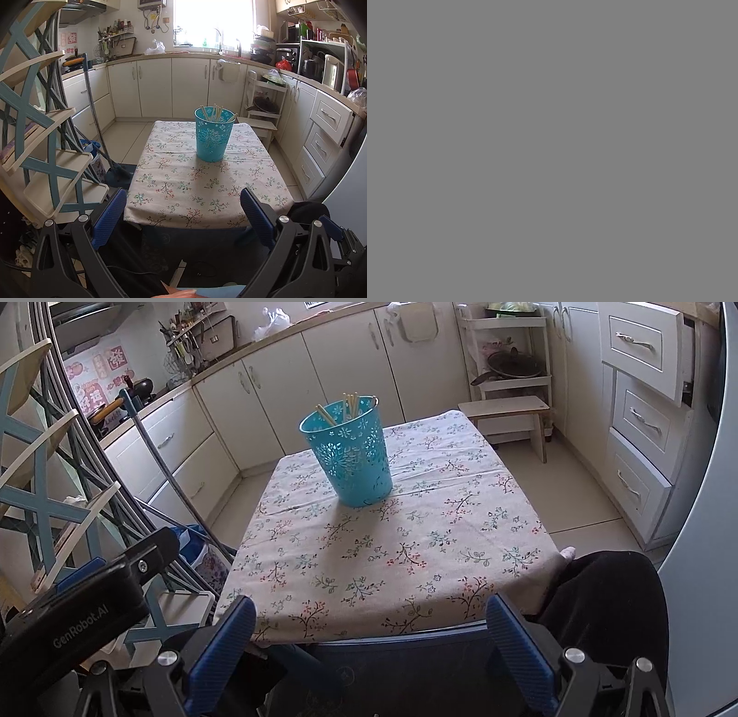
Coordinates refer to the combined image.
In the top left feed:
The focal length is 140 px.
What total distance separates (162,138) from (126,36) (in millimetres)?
1835

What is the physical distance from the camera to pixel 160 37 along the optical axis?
1426mm

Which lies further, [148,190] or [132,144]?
[132,144]

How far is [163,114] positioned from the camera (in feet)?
5.12

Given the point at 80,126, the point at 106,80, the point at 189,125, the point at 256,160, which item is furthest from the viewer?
the point at 106,80

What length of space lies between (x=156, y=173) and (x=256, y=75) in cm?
112.2

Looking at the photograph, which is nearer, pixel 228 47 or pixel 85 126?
pixel 85 126

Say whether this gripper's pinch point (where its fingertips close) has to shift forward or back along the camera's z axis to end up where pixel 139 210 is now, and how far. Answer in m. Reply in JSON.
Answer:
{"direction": "forward", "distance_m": 0.194}

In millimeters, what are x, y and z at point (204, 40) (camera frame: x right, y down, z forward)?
(281, -1436, 1447)

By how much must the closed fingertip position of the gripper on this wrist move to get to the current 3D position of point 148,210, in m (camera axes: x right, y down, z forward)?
(-0.087, 0.120, 0.193)

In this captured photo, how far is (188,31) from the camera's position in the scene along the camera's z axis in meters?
1.39

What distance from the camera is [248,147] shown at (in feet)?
1.81

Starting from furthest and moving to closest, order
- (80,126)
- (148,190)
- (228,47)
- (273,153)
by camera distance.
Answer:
(228,47) → (273,153) → (80,126) → (148,190)

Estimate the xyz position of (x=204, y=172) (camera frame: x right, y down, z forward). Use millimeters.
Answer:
(69, 75, 449)

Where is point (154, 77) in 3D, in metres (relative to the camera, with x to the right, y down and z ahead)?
(-0.290, -0.733, 1.302)

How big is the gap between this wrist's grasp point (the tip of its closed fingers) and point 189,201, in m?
0.25

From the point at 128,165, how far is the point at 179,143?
0.66 m

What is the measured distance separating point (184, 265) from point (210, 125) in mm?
615

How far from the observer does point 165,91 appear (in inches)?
54.62

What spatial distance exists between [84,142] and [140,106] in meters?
0.93

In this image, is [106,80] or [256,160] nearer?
[256,160]

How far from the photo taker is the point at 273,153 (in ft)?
3.81

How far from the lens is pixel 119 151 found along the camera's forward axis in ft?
4.02

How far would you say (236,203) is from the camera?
34.5cm

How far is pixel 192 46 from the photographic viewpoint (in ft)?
4.98

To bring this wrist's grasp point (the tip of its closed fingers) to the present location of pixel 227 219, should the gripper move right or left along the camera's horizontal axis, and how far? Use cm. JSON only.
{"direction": "right", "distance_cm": 11.3}

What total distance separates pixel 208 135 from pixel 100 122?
136.7 centimetres
